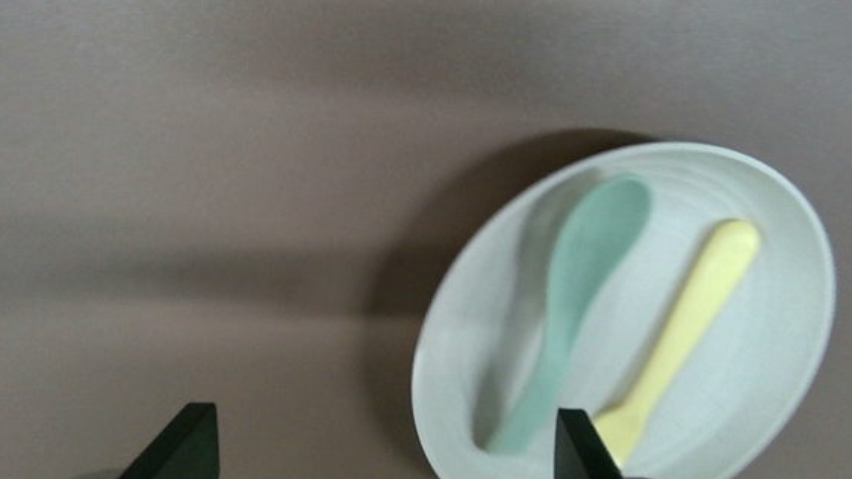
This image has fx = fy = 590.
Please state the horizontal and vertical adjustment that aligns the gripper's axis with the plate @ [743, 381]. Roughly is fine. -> right by 175 mm and down by 32 mm
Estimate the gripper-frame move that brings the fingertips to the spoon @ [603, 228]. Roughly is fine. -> right by 83 mm, up by 52 mm and forward by 80 mm
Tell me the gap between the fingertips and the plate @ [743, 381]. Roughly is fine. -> 222 mm
